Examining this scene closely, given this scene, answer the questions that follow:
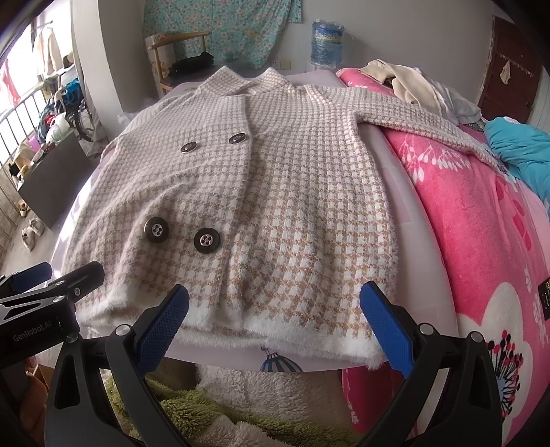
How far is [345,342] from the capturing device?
145 mm

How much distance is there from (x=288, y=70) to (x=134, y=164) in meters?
1.835

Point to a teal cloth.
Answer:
[519, 148]

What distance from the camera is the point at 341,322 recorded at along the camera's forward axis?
158 mm

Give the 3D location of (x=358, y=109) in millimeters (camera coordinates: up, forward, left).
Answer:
(233, 346, -170)

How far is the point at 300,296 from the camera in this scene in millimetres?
171

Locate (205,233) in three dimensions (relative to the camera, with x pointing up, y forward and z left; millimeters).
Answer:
(-7, 205, 68)

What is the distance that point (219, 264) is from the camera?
190 millimetres

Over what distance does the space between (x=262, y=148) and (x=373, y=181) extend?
16.2 cm

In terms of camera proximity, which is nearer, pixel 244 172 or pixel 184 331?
pixel 184 331

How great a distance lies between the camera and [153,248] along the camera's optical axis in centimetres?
18.9

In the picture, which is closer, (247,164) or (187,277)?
(187,277)

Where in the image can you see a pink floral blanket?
(481, 241)

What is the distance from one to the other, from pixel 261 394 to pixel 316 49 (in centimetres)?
194.3

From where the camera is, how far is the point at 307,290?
0.568 feet

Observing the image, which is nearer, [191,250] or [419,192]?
[191,250]

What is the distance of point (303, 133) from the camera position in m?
0.323

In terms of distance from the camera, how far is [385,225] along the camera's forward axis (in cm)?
20.3

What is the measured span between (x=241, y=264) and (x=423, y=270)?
187 mm
